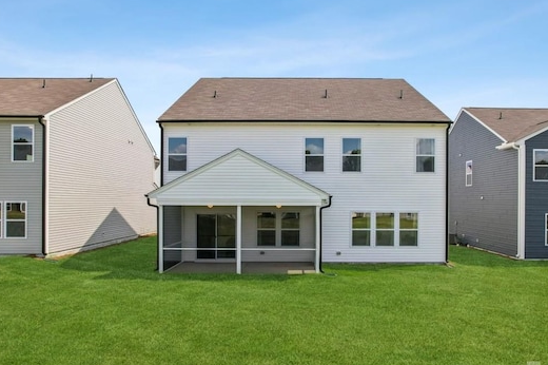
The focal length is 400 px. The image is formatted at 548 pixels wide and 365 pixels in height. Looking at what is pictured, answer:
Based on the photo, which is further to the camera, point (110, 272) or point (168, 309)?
point (110, 272)

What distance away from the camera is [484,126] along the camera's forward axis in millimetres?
20466

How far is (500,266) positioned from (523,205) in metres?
3.54

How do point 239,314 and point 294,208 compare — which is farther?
point 294,208

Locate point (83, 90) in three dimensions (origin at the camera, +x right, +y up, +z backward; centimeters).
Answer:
(-927, 449, -2016)

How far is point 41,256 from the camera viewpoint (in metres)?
16.1

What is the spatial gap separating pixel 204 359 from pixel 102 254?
1333 cm

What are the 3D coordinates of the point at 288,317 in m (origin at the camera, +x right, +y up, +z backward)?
(0.32, -2.96, -8.60)

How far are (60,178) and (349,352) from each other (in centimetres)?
1532

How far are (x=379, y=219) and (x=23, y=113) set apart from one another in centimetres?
1492

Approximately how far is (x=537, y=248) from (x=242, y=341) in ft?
51.5

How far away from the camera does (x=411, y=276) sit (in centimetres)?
1296

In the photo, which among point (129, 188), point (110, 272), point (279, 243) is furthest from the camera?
point (129, 188)

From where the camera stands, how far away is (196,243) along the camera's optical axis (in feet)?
53.3

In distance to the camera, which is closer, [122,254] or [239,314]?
[239,314]

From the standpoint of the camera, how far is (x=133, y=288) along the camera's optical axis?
1137 cm

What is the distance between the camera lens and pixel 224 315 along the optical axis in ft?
28.6

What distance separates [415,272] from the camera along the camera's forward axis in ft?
45.0

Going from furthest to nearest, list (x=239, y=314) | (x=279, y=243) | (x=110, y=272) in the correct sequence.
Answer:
1. (x=279, y=243)
2. (x=110, y=272)
3. (x=239, y=314)

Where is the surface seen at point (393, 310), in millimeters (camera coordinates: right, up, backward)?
(2813, -3008, -9017)

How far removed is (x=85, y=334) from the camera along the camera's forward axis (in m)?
7.64

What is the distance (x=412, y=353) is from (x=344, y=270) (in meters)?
7.75

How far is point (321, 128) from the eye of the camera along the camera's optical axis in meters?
16.1
